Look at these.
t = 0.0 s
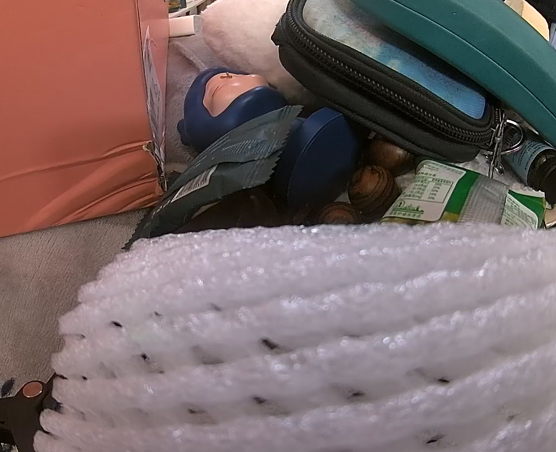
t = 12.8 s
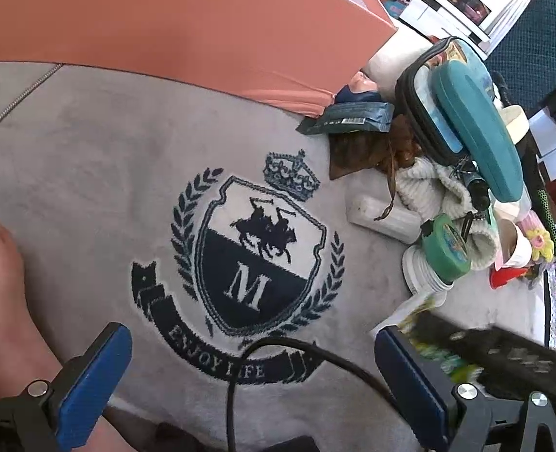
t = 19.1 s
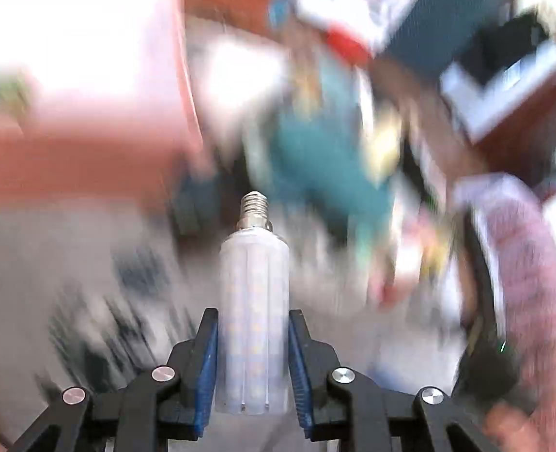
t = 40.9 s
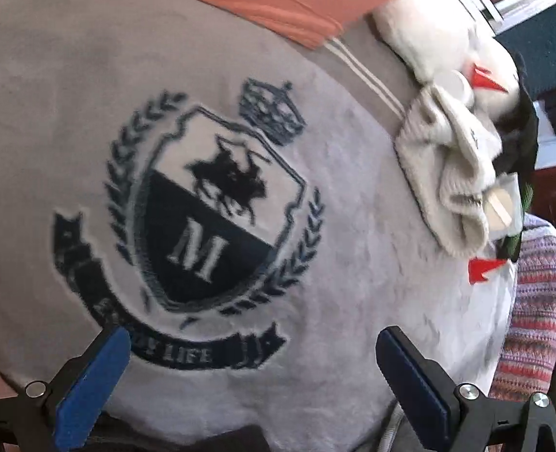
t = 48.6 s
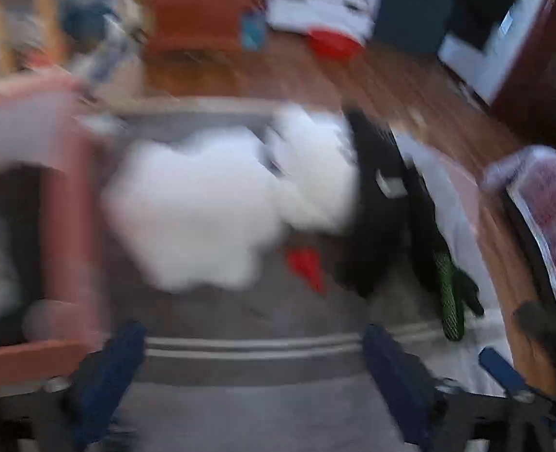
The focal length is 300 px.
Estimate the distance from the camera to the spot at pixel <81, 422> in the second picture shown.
5.5 centimeters
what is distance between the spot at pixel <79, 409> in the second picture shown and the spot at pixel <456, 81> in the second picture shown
36.5 centimeters
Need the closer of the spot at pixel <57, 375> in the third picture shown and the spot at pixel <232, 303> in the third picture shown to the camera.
The spot at pixel <232, 303> in the third picture shown
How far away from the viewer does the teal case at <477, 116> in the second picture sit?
25.0 centimeters
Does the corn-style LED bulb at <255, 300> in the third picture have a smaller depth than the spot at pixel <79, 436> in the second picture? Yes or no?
No
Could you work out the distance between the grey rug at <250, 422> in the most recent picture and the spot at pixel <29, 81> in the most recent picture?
46.6 centimeters
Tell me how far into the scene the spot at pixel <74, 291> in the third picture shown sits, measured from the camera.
19.7 centimeters
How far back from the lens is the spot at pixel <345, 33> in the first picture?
19.3 centimeters
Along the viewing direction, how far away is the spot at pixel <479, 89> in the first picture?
17.9 centimeters
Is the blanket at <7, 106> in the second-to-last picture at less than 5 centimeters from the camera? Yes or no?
No
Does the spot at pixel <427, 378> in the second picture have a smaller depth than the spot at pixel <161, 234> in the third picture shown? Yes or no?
Yes
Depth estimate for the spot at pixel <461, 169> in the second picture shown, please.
27.5 centimeters
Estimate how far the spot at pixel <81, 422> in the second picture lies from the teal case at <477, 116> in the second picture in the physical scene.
37.3 centimeters
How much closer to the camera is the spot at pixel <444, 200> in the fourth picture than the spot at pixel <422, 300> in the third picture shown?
11.4 centimeters
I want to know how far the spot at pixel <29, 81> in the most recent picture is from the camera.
24.5 centimeters
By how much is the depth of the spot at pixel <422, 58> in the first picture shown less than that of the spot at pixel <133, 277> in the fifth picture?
9.1 centimeters
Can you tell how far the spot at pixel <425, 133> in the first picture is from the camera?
17.3 centimeters
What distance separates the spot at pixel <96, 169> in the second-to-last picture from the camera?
14.4 centimeters
